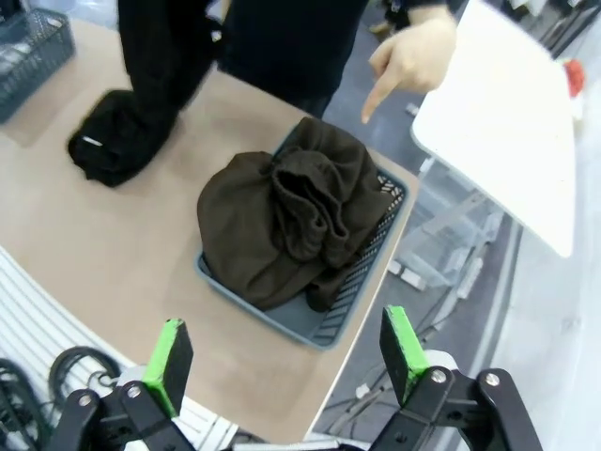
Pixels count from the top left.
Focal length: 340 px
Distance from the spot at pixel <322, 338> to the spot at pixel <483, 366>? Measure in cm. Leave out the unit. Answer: 146.0
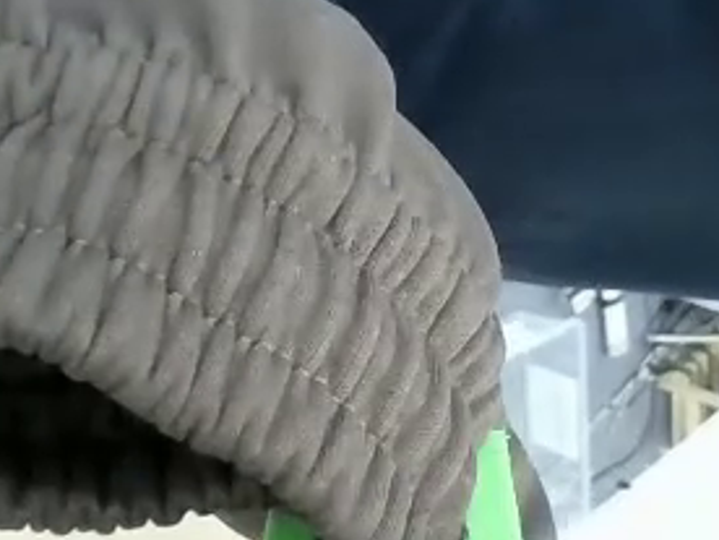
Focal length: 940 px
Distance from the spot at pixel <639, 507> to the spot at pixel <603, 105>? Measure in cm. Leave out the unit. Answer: 54.8
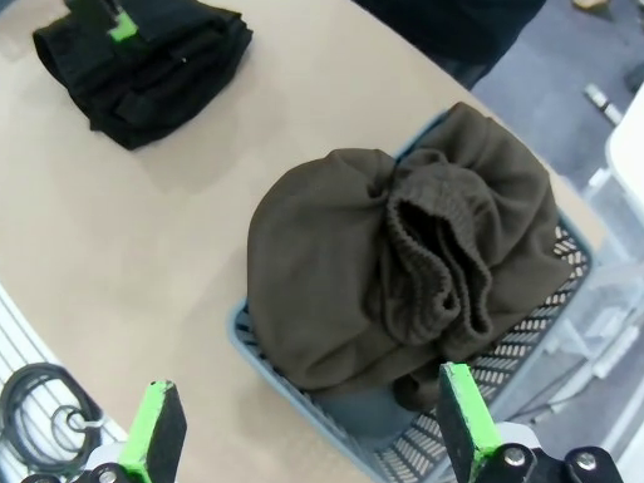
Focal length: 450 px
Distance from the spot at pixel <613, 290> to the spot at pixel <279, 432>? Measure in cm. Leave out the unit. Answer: 150.7
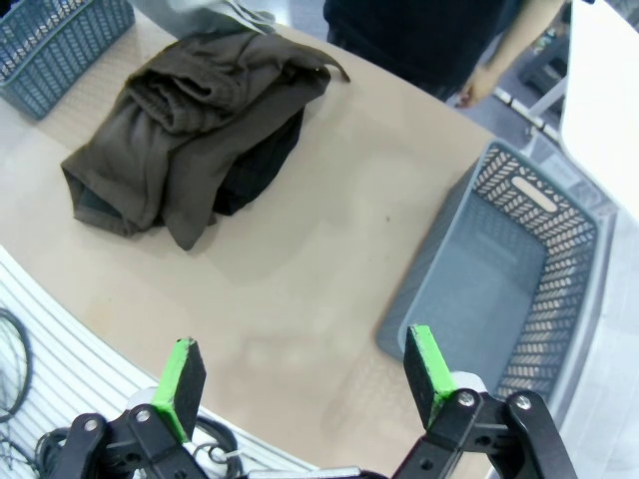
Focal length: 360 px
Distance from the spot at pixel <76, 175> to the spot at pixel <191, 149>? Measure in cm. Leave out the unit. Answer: 20.3
